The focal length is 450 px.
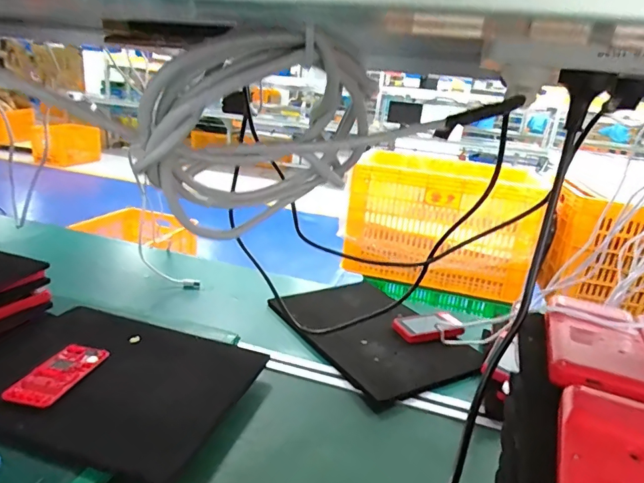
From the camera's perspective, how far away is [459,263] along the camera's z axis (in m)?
1.58

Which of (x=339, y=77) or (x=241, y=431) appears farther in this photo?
(x=241, y=431)

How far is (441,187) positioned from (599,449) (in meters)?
1.39

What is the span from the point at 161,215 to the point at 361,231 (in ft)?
5.04

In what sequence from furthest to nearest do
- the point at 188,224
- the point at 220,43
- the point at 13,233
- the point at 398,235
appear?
the point at 398,235
the point at 13,233
the point at 188,224
the point at 220,43

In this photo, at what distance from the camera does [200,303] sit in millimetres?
922

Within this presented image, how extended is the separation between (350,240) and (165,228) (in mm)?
1464

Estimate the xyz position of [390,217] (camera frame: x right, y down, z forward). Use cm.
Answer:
(25.0, -8.9, 163.6)

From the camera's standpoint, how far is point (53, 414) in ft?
1.73

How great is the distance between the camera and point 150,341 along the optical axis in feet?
2.24

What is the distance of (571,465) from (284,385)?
46.5cm

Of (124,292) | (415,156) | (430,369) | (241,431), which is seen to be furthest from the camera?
(415,156)

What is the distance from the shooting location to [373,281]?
5.563 feet

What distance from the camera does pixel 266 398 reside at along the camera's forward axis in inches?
24.08

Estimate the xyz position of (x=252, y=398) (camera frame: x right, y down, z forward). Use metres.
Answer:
(-0.094, 0.211, 0.602)

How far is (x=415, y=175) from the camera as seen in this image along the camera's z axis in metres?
1.55

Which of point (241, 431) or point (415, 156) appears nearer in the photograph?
point (241, 431)

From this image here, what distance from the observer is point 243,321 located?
906 millimetres

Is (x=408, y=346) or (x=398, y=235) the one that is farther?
(x=398, y=235)

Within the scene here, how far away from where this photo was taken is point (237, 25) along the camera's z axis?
0.665 ft

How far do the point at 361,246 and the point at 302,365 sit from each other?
103.6 centimetres

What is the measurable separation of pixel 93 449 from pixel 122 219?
6.843ft

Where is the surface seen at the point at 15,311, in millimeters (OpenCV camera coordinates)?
(-452, 104, 661)
